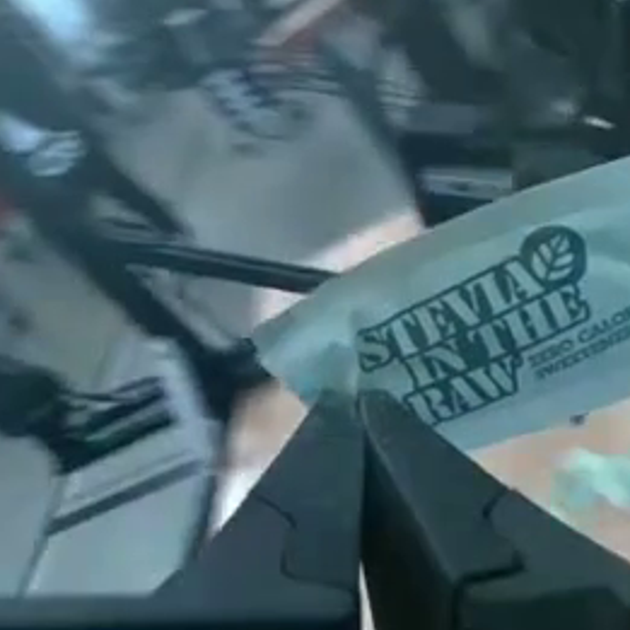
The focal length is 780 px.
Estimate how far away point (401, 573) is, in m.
0.08
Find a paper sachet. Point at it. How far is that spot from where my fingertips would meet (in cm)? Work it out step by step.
Where the fingertips would meet: pixel (350, 434), depth ≈ 10.9 cm
Paper sachet: pixel (539, 310), depth ≈ 10.8 cm
Ahead = object depth − fingertip depth = 10.8 − 10.9 = -0.1 cm
Right of the fingertips ≈ 2.6 cm
Down from the fingertips ≈ -1.7 cm
Total distance = √(ahead² + right² + down²) = √((-0.1)² + 2.6² + (-1.7)²) = 3.1 cm
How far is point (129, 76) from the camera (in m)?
3.67
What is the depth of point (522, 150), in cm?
25.1
